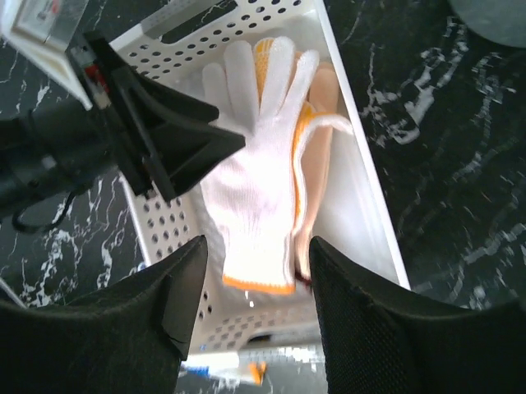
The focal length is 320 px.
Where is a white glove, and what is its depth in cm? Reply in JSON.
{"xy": [249, 192], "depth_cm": 30.2}
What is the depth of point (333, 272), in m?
0.10
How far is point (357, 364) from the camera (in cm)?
8.1
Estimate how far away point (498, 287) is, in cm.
26.5
